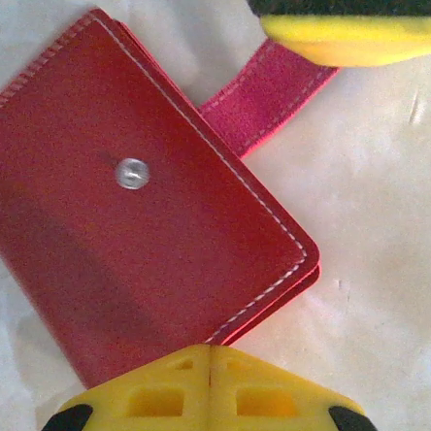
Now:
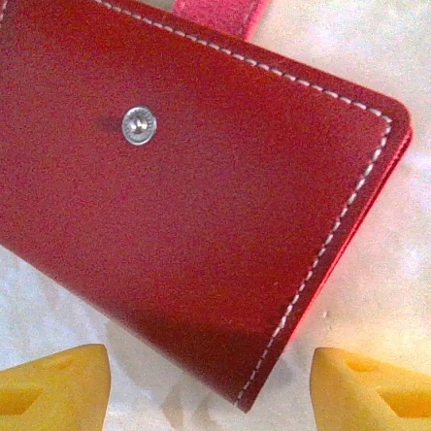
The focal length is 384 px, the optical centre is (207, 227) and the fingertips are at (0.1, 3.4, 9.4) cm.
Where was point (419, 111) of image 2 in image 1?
[326, 268]
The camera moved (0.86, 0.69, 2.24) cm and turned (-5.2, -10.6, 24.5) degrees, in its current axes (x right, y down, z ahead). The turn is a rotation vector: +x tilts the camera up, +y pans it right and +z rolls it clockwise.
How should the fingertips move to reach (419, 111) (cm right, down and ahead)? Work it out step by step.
Same point in image 1: (326, 268)
Lens distortion: small
Without the rotation = (326, 268) rotated by (5.2, 10.6, -24.5) degrees = (407, 163)
Disparity in y = 163 - 111 = 52 px
Pixels from centre = 163 - 227 = -64 px
Depth = (focal length * move down - pixels from centre * move ahead) / disparity = (384 * 0.69 - (-64) * 2.24) / 52 = (264.96 - (-143.36)) / 52 = 408.32 / 52 = 7.9 cm
Right of the camera = (x - centre x) * depth / focal length = (419 - 207) * 7.9 / 384 = 4.4 cm
Down from the camera = (y - centre y) * depth / focal length = (111 - 227) * 7.9 / 384 = -2.4 cm
From the fingertips = (right, down, depth) - fingertips = (4.4, -2.4, 7.9) - (0.1, 3.4, 9.4) = (4.3, -5.8, -1.5) cm
Between the fingers? no
